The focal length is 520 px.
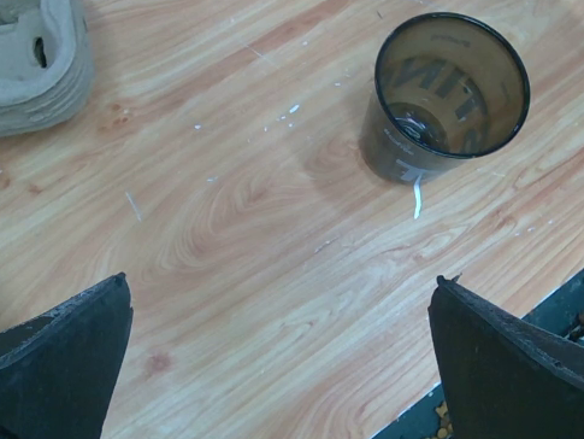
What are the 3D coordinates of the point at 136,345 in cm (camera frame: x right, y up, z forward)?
(-9.8, -7.9, 32.5)

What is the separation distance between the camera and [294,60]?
0.39 meters

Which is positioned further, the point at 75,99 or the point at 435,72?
the point at 435,72

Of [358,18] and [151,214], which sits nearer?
[151,214]

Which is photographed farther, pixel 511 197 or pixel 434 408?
pixel 511 197

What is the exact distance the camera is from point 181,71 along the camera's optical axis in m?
0.38

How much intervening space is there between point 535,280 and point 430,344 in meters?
0.09

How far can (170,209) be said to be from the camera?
1.147 ft

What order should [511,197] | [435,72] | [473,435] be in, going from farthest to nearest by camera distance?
[511,197], [435,72], [473,435]

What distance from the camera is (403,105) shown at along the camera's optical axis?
0.38m

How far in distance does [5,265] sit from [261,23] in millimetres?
247

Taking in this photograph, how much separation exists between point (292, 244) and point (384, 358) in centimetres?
9.7

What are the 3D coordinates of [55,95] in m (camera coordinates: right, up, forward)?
(-0.132, 0.069, 0.289)

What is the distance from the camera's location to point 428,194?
37.2 centimetres

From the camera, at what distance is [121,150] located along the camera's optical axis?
0.36m

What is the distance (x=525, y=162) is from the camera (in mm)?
387

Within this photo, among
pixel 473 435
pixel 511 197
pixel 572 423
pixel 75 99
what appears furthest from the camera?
pixel 511 197

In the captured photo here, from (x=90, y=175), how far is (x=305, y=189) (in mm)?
146

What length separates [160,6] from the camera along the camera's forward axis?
0.39m

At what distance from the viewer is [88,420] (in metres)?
0.12

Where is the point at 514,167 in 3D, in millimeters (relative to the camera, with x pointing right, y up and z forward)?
(164, 38, 385)

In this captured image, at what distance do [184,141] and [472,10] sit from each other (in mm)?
250

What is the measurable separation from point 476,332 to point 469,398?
0.02 m
